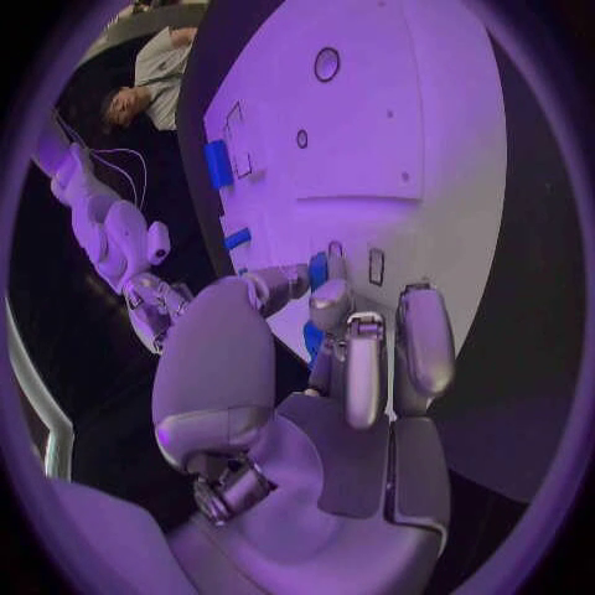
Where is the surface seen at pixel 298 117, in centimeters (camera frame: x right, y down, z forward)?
(-0.1, -11.8, 10.6)

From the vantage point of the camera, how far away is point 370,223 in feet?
0.36

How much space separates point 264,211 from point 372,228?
0.13 m

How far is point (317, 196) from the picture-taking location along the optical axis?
0.13 m

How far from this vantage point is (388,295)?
11.9 centimetres

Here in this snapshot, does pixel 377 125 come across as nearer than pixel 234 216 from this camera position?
Yes

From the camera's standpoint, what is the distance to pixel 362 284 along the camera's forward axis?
0.13 m

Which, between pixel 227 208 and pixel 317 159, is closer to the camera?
pixel 317 159

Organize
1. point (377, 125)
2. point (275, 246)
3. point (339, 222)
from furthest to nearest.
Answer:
point (275, 246)
point (339, 222)
point (377, 125)

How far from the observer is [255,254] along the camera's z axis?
0.24 meters

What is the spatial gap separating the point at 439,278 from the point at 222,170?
26.3 centimetres

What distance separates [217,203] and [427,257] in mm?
328

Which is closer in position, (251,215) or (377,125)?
(377,125)

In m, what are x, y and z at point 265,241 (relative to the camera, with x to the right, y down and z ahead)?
(-0.043, -0.058, 0.207)

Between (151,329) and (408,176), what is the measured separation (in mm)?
330

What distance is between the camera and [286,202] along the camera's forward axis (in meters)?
0.16

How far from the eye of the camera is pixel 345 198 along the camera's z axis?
4.54 inches

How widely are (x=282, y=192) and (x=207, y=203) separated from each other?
0.26 metres

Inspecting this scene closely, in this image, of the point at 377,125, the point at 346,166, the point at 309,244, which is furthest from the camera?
the point at 309,244

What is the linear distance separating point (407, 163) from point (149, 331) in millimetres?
333

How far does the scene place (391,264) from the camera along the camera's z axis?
109mm

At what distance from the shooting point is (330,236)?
0.14m

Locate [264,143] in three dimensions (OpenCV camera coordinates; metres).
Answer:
(-0.036, -0.130, 0.145)
